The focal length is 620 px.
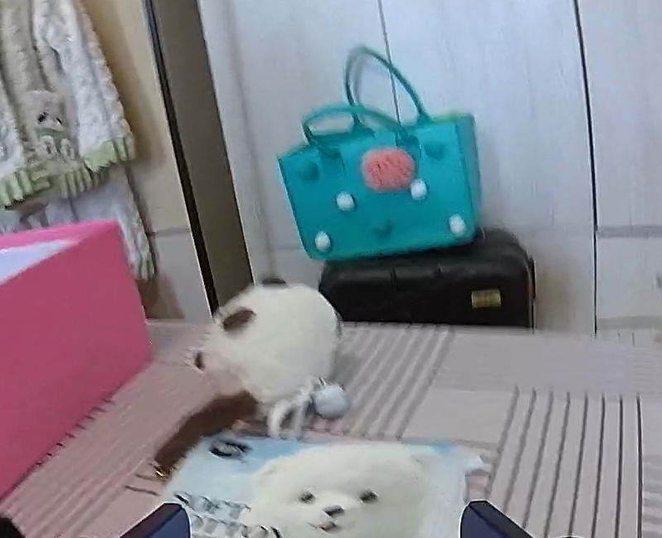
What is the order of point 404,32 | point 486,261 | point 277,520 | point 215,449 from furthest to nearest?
point 404,32
point 486,261
point 215,449
point 277,520

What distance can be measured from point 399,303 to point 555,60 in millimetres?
505

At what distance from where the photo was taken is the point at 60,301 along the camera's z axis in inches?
13.71

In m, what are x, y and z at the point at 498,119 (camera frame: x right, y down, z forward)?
(0.290, -0.267, 1.035)

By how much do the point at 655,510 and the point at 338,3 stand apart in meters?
1.008

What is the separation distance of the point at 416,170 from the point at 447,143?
0.063 metres

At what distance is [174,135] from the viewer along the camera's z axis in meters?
0.966

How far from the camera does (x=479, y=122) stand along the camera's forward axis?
1046 mm

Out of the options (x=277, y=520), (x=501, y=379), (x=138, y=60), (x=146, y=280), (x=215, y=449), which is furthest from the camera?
(x=146, y=280)

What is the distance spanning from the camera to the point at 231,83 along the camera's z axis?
1.132m

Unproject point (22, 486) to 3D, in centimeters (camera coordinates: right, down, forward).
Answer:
(-17.2, 11.5, 29.7)

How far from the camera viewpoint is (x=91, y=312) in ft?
1.230

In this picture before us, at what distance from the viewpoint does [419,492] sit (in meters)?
0.224

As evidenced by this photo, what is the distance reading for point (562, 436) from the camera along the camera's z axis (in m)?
0.279

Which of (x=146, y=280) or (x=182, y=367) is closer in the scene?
(x=182, y=367)

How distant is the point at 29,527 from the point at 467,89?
3.174 ft

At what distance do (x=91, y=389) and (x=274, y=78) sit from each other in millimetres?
859

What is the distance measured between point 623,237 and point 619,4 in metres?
0.422

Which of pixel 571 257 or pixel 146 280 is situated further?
pixel 146 280

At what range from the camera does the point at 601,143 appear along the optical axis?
99.9 cm

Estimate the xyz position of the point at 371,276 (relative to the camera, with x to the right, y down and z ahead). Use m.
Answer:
(0.062, 0.012, 0.958)

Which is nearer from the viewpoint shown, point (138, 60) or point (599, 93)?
point (599, 93)

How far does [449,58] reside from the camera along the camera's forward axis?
3.359ft
